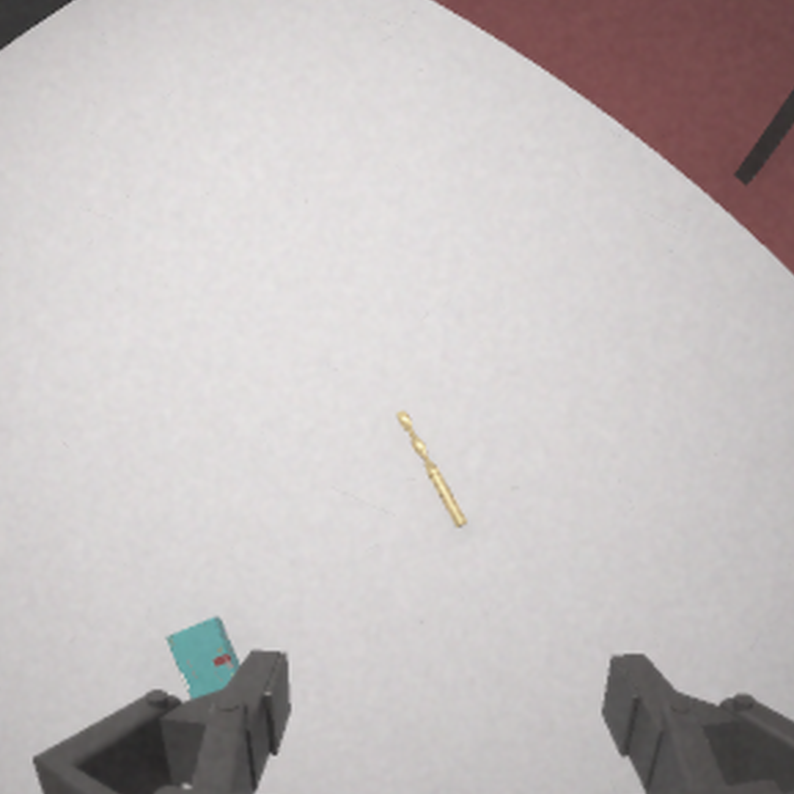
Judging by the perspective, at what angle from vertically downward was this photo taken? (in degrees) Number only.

20

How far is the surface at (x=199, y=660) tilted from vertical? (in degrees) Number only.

90

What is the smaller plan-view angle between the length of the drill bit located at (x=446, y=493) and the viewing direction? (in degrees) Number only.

30

